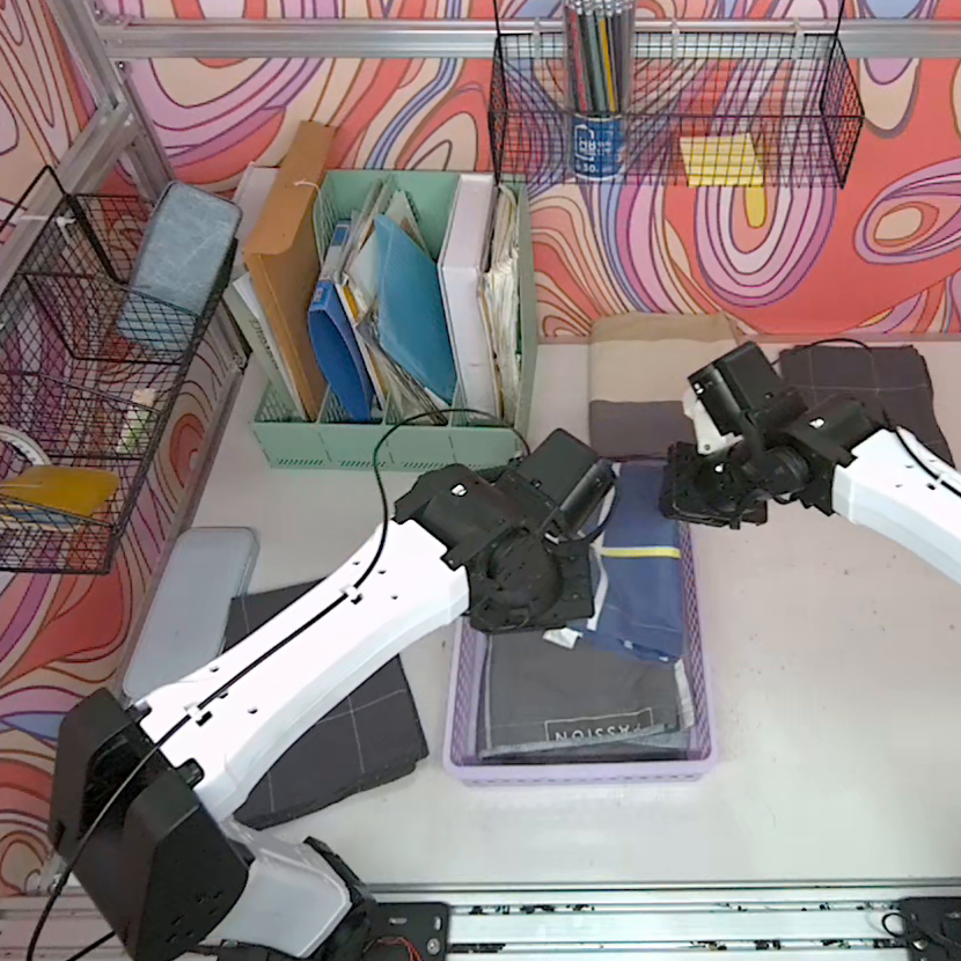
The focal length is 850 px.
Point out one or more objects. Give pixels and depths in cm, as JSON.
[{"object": "white binder in organizer", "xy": [461, 266], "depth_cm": 93.2}, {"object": "brown envelope folder", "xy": [287, 246], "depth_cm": 84.6}, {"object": "blue folder in organizer", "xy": [332, 331], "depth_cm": 97.0}, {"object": "yellow sticky notes", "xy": [735, 161], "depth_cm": 92.9}, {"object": "green file organizer", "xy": [423, 285], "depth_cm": 95.4}]
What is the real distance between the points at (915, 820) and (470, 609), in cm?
56.8
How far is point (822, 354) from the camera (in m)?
1.199
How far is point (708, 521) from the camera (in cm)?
76.7
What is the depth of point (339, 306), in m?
0.957
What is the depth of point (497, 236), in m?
0.970
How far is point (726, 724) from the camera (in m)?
0.885
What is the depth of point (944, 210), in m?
1.114
